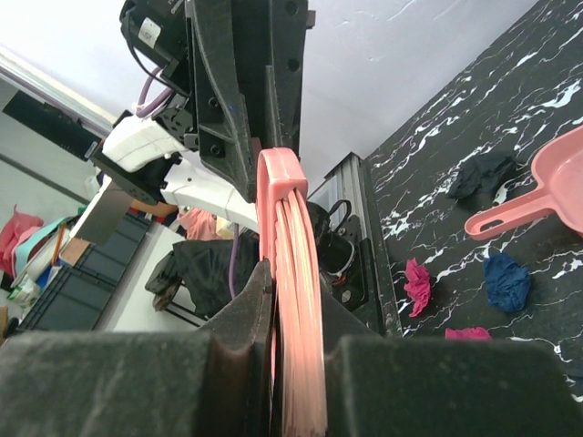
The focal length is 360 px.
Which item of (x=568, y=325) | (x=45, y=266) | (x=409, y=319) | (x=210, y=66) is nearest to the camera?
(x=210, y=66)

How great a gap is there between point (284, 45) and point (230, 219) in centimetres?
38.5

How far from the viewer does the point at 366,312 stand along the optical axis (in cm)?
51.3

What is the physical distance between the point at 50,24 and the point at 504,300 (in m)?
0.909

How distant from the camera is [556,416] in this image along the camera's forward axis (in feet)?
0.098

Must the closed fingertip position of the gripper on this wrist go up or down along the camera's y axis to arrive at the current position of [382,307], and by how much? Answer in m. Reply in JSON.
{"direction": "down", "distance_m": 0.098}

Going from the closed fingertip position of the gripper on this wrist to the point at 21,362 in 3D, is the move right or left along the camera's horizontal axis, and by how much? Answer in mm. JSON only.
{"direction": "left", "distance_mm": 23}

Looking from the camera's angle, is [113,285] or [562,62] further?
[113,285]

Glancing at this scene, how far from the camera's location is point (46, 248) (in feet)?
7.713

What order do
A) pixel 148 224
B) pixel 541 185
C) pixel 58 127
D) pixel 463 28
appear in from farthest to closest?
1. pixel 148 224
2. pixel 58 127
3. pixel 463 28
4. pixel 541 185

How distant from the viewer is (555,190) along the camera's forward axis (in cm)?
36.5

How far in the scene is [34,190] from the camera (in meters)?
2.647

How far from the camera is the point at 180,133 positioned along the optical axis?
0.354 meters

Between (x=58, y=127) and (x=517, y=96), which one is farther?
(x=58, y=127)

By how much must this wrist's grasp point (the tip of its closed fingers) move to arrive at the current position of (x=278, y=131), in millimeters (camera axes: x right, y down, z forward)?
(-6, -68, 40)

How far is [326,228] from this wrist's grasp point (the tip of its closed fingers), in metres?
0.417

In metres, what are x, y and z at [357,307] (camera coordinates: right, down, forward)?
(0.098, 0.127, 0.532)

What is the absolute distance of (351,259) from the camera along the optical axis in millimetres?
584

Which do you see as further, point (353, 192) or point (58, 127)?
point (58, 127)

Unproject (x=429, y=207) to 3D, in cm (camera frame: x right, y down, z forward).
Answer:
(20.0, -2.2, 51.8)

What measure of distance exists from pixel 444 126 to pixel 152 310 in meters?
2.333

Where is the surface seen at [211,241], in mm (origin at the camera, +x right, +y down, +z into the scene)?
(-218, 53, 971)

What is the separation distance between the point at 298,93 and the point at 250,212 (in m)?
0.355

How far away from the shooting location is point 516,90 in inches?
19.47

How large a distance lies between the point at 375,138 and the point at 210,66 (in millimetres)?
650

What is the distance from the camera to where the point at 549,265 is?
33.4 cm

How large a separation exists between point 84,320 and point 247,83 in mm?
2477
